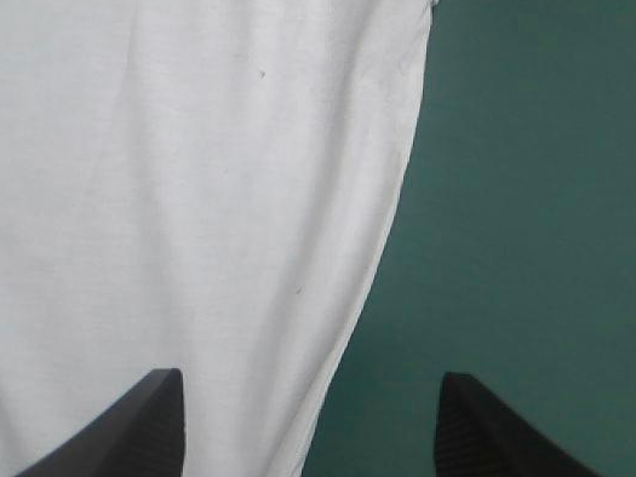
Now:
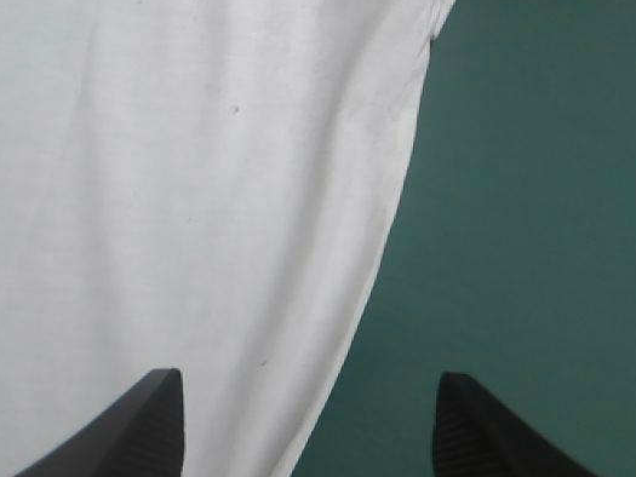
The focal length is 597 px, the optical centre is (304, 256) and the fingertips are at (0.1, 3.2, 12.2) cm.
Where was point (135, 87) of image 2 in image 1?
[173, 59]
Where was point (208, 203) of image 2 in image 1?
[241, 157]
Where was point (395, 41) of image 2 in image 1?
[400, 5]
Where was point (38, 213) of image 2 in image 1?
[94, 171]
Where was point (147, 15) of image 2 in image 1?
out of view
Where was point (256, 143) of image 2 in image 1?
[281, 102]
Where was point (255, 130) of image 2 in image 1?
[280, 91]
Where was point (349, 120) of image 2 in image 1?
[363, 75]
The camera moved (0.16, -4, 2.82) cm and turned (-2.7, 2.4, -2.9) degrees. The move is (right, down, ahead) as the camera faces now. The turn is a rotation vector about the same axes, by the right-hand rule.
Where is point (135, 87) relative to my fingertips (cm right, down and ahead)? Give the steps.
Same point in image 1: (173, 59)
Lens distortion: small
With the camera's turn undone = (173, 59) rotated by (2.7, -2.4, 2.9) degrees = (155, 18)
Disparity in y = 18 - 87 = -69 px
Pixels from centre = 18 - 256 = -238 px
Depth = (focal length * move down - pixels from centre * move ahead) / disparity = (597 * (-4) - (-238) * 2.82) / (-69) = (-2388 - (-671.16)) / (-69) = -1716.84 / (-69) = 24.9 cm
Right of the camera = (x - centre x) * depth / focal length = (135 - 304) * 24.9 / 597 = -7.0 cm
Down from the camera = (y - centre y) * depth / focal length = (87 - 256) * 24.9 / 597 = -7.0 cm
From the fingertips = (right, down, depth) - fingertips = (-7.0, -7.0, 24.9) - (0.1, 3.2, 12.2) = (-7.1, -10.2, 12.7) cm
Between the fingers? no
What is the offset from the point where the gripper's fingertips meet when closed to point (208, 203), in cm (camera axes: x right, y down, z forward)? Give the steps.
Same point in image 1: (241, 157)
Lens distortion: small
With the camera's turn undone = (241, 157) rotated by (2.7, -2.4, 2.9) degrees = (221, 124)
Disparity in y = 124 - 203 = -79 px
Pixels from centre = 124 - 256 = -132 px
Depth = (focal length * move down - pixels from centre * move ahead) / disparity = (597 * (-4) - (-132) * 2.82) / (-79) = (-2388 - (-372.24)) / (-79) = -2015.76 / (-79) = 25.5 cm
Right of the camera = (x - centre x) * depth / focal length = (208 - 304) * 25.5 / 597 = -4.1 cm
Down from the camera = (y - centre y) * depth / focal length = (203 - 256) * 25.5 / 597 = -2.3 cm
From the fingertips = (right, down, depth) - fingertips = (-4.1, -2.3, 25.5) - (0.1, 3.2, 12.2) = (-4.2, -5.5, 13.3) cm
Between the fingers? no
